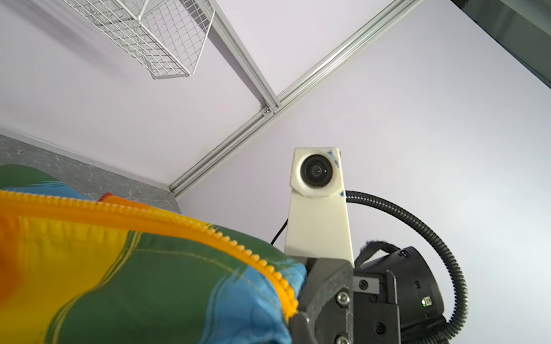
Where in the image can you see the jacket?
[35,317]

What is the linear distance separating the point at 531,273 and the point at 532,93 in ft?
1.289

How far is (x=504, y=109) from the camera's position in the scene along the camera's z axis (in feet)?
2.330

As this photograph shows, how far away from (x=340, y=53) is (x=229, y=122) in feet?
1.211

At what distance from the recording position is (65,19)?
0.440 meters

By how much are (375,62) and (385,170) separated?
0.973 feet

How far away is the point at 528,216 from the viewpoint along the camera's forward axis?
0.646 m

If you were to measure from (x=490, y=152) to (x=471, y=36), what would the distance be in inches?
11.86

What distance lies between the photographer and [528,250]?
632 millimetres

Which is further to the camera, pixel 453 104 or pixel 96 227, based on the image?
pixel 453 104

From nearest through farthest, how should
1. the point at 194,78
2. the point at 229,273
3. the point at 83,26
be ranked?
the point at 229,273
the point at 83,26
the point at 194,78

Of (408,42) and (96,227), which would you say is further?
(408,42)

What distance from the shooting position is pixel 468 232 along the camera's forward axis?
0.673 metres

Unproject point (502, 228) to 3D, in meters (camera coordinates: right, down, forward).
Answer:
(0.505, 0.118, 0.655)

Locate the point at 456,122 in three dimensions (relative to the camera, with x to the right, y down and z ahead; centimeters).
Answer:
(45.5, -11.7, 73.5)

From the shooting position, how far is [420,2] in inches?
32.72

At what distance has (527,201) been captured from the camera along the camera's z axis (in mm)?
653

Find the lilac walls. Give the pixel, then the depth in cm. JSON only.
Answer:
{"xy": [443, 112], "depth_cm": 74.9}

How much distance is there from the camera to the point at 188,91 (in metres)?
0.668
